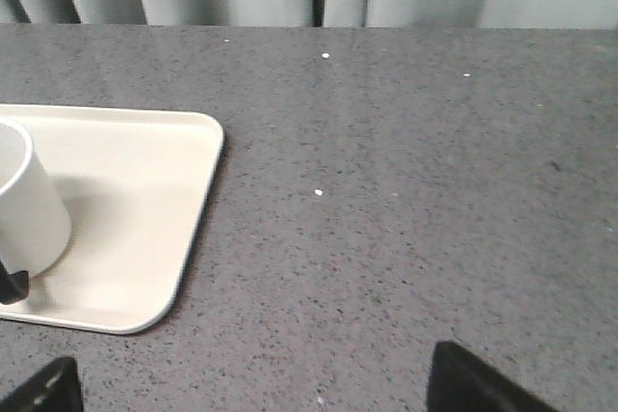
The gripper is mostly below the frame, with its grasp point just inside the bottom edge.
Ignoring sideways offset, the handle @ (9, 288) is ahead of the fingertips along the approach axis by 22.2 cm.
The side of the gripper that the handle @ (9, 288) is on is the left.
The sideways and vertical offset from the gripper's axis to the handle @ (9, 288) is 15.6 cm to the left and 8.3 cm down.
